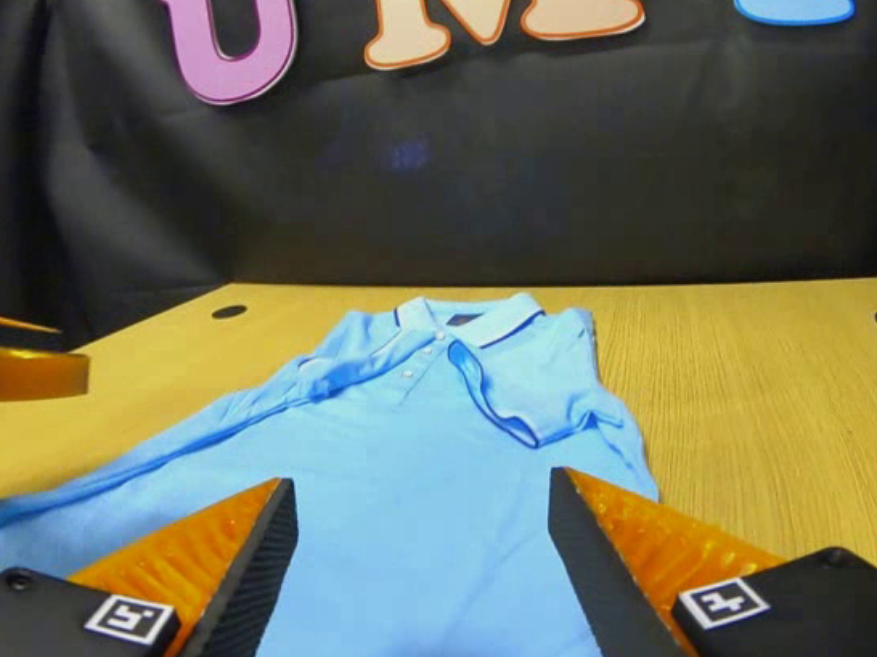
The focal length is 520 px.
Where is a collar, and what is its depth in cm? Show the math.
Location: (421, 314)
Endpoints: (399, 324), (532, 318)
Size in pixels = √((532 − 399)² + (324 − 318)²) = 133 px
True size ≈ 14.9 cm
Depth = focal length × true size / size in pixels = 520 × 14.9 / 133 = 58.3 cm
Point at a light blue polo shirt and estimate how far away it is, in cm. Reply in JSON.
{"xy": [407, 394], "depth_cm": 42.3}
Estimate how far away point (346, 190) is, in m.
0.721
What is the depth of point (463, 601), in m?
0.208
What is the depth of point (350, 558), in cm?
24.7
